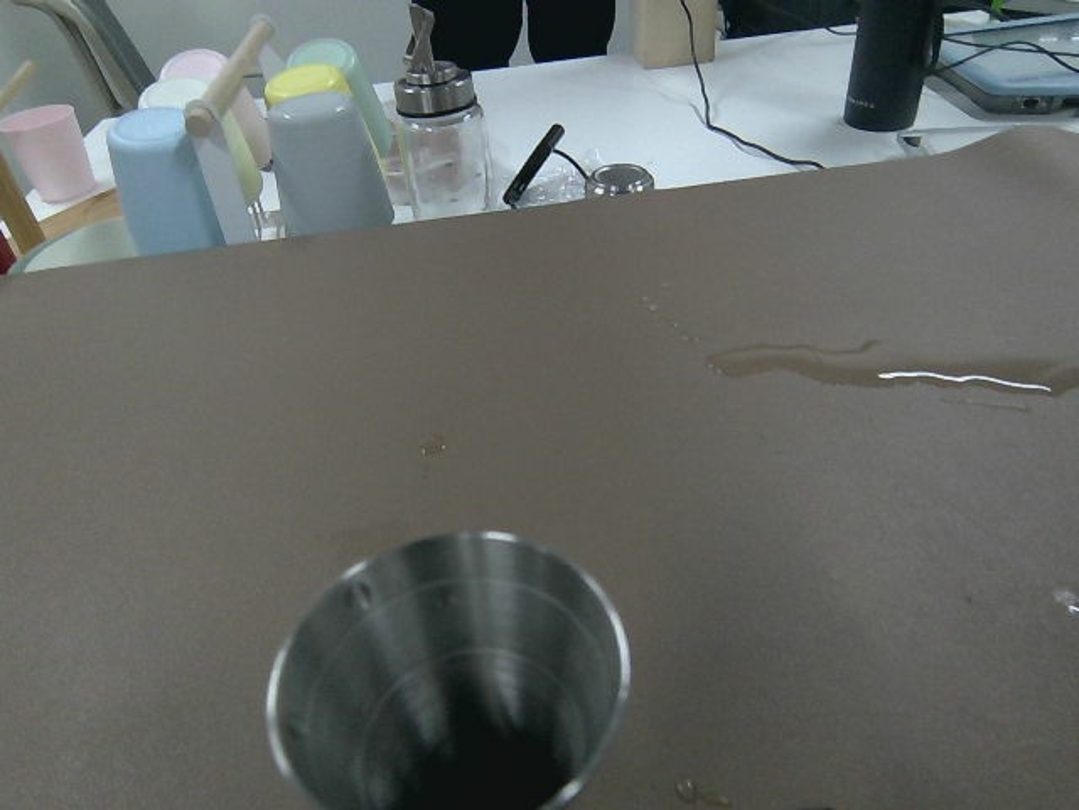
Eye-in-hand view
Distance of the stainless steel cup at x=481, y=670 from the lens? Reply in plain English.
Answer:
14.5 centimeters.
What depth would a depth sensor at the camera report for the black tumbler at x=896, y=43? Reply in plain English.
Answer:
Roughly 73.9 centimeters.
